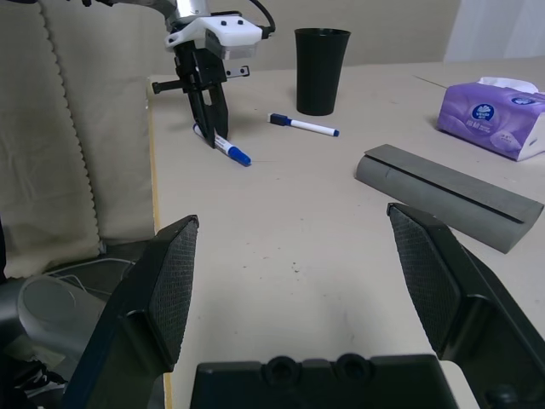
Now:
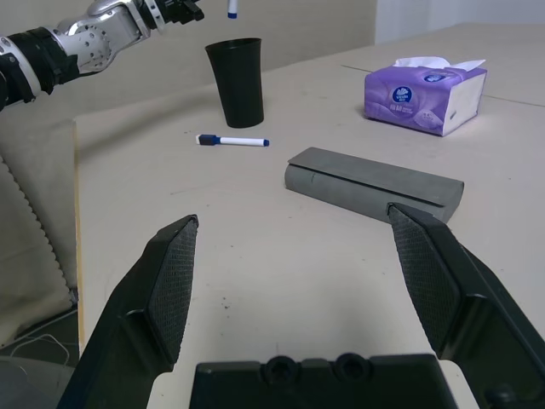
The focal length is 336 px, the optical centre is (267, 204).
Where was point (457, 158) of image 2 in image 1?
[531, 185]
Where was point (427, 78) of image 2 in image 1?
[514, 100]
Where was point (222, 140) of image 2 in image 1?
[293, 122]
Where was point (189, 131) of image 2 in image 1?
[258, 109]
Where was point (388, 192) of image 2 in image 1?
[465, 200]
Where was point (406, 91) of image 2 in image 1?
[488, 109]
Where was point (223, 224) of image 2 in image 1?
[293, 199]
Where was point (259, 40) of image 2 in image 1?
[348, 33]
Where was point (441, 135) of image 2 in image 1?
[516, 159]
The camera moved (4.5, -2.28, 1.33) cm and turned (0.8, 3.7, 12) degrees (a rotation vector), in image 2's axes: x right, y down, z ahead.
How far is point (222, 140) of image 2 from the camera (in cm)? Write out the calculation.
In image 1: (293, 122)
Lens distortion: small
Without the rotation = (293, 122) rotated by (-0.8, -3.7, -12) degrees = (254, 126)
Disparity in x = 254 - 222 = 32 px
Pixels from centre = 254 - 267 = -13 px
Depth = (focal length * move right - pixels from centre * move ahead) / disparity = (336 * 4.5 - (-13) * 1.33) / 32 = (1512 - (-17.29)) / 32 = 1529.29 / 32 = 47.8 cm
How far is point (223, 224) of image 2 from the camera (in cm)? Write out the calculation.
In image 1: (293, 199)
Lens distortion: small
Without the rotation = (293, 199) rotated by (-0.8, -3.7, -12) degrees = (270, 201)
Disparity in x = 270 - 223 = 47 px
Pixels from centre = 270 - 267 = 3 px
Depth = (focal length * move right - pixels from centre * move ahead) / disparity = (336 * 4.5 - 3 * 1.33) / 47 = (1512 - 3.99) / 47 = 1508.01 / 47 = 32.1 cm
